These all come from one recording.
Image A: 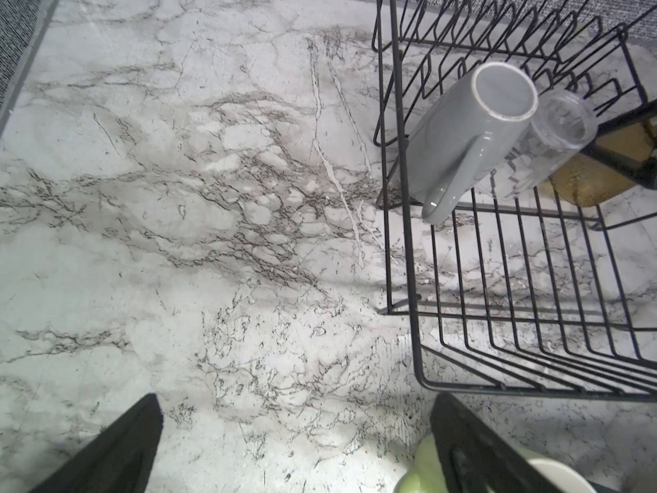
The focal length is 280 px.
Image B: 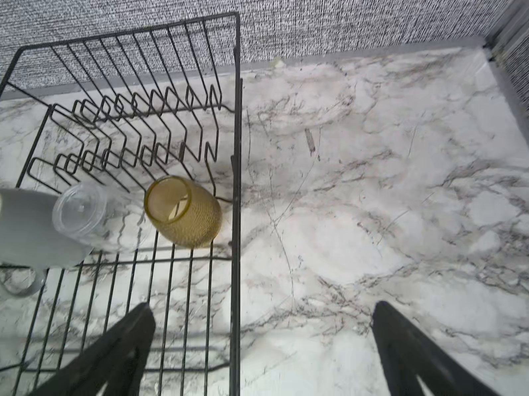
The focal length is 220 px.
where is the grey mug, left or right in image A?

right

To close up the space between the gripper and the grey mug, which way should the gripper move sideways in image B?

left

